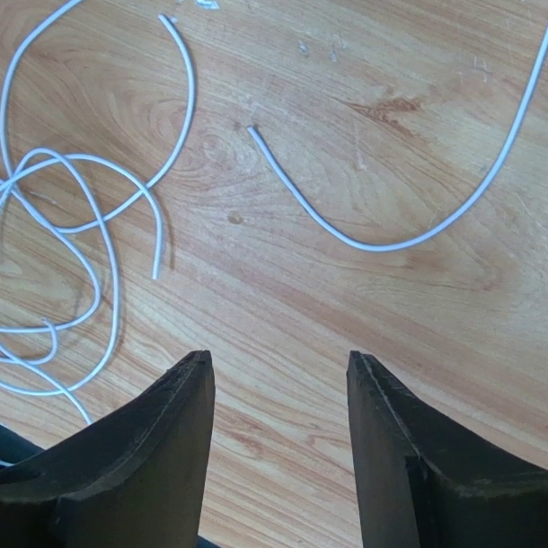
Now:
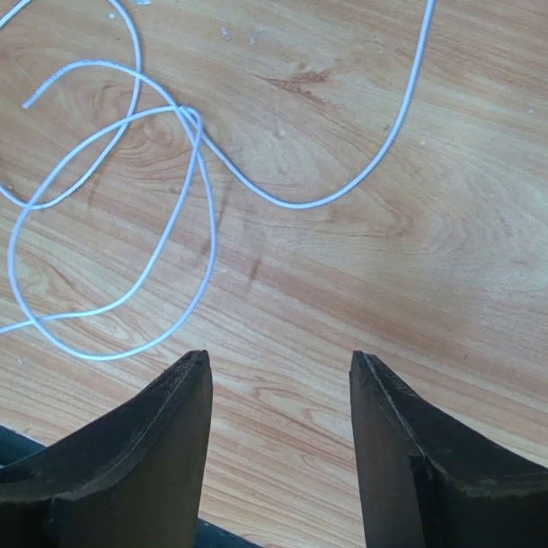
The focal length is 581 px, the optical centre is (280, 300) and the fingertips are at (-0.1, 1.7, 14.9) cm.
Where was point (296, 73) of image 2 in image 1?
[383, 98]
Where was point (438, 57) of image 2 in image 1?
out of view
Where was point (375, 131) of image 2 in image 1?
[470, 171]
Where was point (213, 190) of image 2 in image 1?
[278, 223]
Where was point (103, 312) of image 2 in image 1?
[149, 342]
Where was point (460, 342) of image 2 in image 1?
[544, 410]
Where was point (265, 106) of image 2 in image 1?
[343, 134]
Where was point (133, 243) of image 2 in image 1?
[185, 273]
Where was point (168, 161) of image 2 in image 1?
[229, 187]
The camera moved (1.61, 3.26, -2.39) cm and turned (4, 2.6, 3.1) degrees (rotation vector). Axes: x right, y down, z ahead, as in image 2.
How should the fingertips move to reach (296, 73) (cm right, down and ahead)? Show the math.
Same point in image 1: (383, 98)
Lens distortion: small
With the camera's turn undone = (383, 98) rotated by (-4, -2.6, -3.1) degrees = (344, 139)
Parallax in y = 139 − 73 = 66 px
Pixels from centre = 139 − 300 = -161 px
Depth = (focal length × move down − pixels from centre × move ahead) ÷ parallax = (581 × 3.26 − (-161) × (-2.39)) ÷ 66 = (1894.06 − 384.79) ÷ 66 = 1509.27 ÷ 66 = 22.9 cm
Right of the camera = (x − centre x) × depth ÷ focal length = (296 − 280) × 22.9 ÷ 581 = 0.6 cm
Down from the camera = (y − centre y) × depth ÷ focal length = (73 − 300) × 22.9 ÷ 581 = -8.9 cm
From the fingertips = (right, down, depth) − fingertips = (0.6, -8.9, 22.9) − (-0.1, 1.7, 14.9) = (0.7, -10.6, 8.0) cm
Between the fingers? no
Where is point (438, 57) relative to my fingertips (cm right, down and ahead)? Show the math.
Same point in image 1: out of view, so can't triangulate
Depth by eye ≈ 21.4 cm
Right of the camera = (x − centre x) × depth ÷ focal length = (438 − 280) × 21.4 ÷ 581 = 5.8 cm
Down from the camera = (y − centre y) × depth ÷ focal length = (57 − 300) × 21.4 ÷ 581 = -9.0 cm
From the fingertips = (right, down, depth) − fingertips = (5.8, -9.0, 21.4) − (-0.1, 1.7, 14.9) = (5.9, -10.7, 6.5) cm
Between the fingers? no
